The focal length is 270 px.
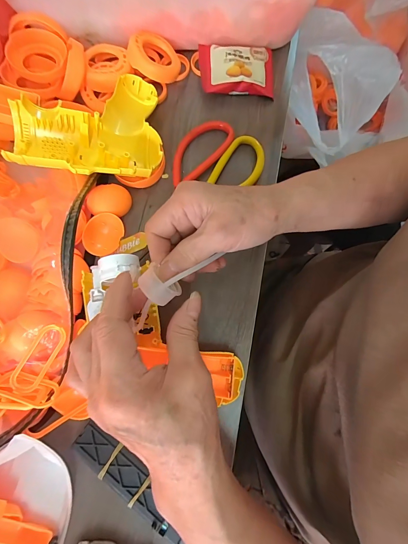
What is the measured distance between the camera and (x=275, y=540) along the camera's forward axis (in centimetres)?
17.7

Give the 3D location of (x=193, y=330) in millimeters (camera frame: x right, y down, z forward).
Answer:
(-7, 38, 177)

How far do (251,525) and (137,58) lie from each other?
0.406 meters

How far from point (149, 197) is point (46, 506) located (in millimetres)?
293

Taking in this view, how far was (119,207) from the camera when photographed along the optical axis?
0.885ft

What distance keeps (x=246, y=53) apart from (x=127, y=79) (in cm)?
14.1

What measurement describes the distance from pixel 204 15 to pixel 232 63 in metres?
0.050

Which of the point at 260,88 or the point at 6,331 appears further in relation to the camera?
the point at 260,88

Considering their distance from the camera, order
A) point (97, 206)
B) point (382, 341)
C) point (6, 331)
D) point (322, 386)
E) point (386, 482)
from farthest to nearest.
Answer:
point (97, 206) > point (322, 386) > point (6, 331) > point (382, 341) > point (386, 482)

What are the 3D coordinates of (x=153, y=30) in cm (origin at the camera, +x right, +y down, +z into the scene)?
(-5.7, -27.2, 29.4)

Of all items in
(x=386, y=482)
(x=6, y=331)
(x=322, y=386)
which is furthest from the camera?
(x=322, y=386)

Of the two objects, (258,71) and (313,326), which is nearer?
(313,326)

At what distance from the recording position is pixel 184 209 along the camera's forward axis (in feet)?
0.607

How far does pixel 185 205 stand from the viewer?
18.4cm

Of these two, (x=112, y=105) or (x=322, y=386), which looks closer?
(x=322, y=386)

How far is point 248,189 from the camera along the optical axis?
0.627ft

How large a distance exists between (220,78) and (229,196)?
20.0 cm

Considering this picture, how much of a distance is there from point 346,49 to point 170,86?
314mm

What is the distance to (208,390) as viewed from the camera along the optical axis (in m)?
0.157

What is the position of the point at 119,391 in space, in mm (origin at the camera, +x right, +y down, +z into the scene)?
(-42, 59, 135)

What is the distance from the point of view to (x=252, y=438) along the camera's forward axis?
0.292 meters

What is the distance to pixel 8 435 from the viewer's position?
0.653 feet

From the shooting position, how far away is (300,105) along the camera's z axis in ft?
1.418
